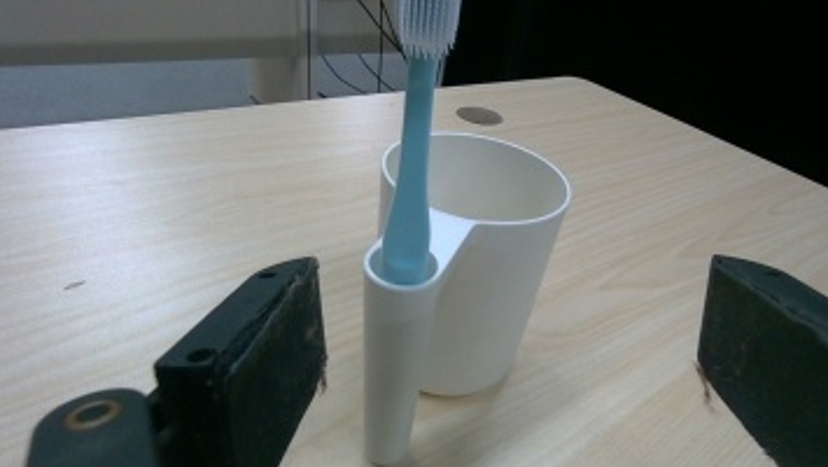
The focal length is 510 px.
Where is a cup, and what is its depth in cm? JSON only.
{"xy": [493, 258], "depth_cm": 17.8}
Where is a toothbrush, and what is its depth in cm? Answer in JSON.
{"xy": [416, 164], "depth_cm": 11.8}
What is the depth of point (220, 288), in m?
0.262
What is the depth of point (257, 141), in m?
0.402
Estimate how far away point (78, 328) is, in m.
0.226
